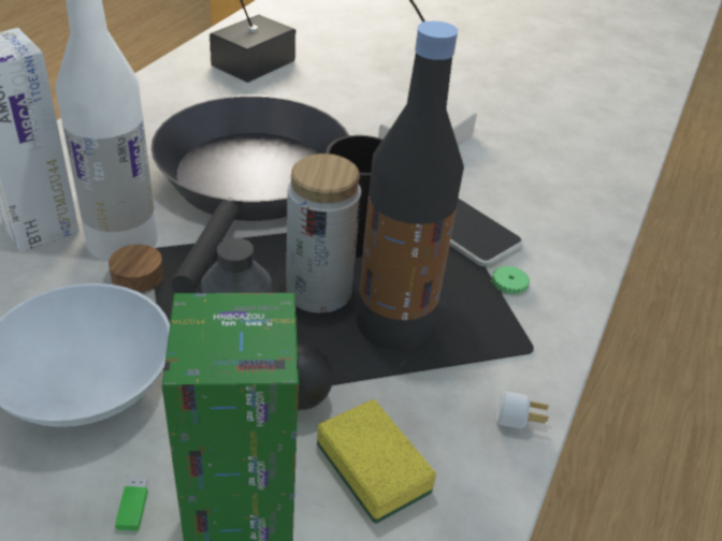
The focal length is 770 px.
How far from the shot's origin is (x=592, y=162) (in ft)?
3.355

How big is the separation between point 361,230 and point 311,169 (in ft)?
0.455

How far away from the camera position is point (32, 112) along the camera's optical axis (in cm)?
72.3

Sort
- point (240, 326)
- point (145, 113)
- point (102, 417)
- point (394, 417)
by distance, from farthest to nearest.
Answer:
point (145, 113) > point (394, 417) > point (102, 417) > point (240, 326)

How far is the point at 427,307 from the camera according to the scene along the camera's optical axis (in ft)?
2.323

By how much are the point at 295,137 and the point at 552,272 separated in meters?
0.378

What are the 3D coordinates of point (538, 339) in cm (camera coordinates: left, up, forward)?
(-17.4, -6.8, 76.3)

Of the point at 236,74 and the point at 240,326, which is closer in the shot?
the point at 240,326

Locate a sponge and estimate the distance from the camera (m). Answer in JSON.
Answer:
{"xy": [375, 461], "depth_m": 0.606}

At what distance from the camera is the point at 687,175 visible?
7.300ft

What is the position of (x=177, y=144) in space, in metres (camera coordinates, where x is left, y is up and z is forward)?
(0.228, 0.157, 0.950)

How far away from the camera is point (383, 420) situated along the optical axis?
0.637m

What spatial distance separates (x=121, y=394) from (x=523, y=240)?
0.472 m

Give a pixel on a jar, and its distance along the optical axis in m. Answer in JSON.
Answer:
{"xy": [321, 232], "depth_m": 0.690}

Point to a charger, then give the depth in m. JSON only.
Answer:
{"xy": [518, 410], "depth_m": 0.658}

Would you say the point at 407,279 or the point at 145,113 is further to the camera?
the point at 145,113

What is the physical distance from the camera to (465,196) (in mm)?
941

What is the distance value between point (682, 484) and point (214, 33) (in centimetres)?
112.3

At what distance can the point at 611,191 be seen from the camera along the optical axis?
97.3 centimetres

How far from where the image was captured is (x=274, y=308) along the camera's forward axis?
0.458 meters

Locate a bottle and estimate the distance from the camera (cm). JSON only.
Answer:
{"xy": [412, 203], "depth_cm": 62.3}
